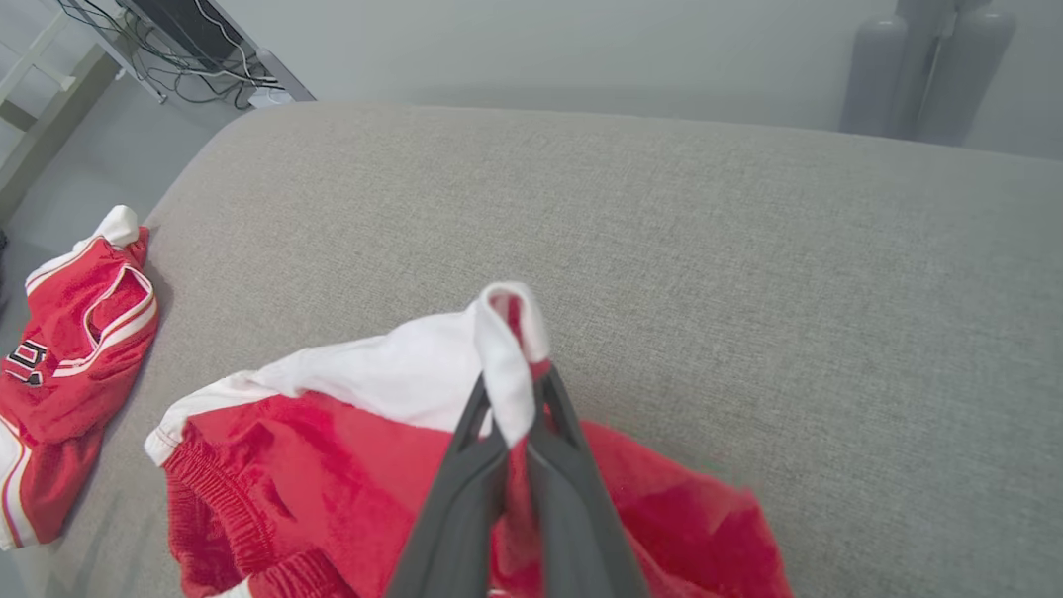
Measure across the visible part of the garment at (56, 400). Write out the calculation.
True size ~ 29.2 cm
Edges: (3, 548), (126, 208)
Size in pixels = sqrt((126 - 3)**2 + (548 - 208)**2) = 362 px
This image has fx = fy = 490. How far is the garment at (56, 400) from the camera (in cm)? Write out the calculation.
Distance = focal length * true size / size in pixels = 490 * 29.2 / 362 = 39.5 cm
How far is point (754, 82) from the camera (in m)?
0.50
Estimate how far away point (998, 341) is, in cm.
16.9
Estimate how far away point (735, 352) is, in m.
0.20
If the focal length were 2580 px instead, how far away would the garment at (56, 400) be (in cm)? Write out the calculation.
Distance = focal length * true size / size in pixels = 2580 * 29.2 / 362 = 208.1 cm
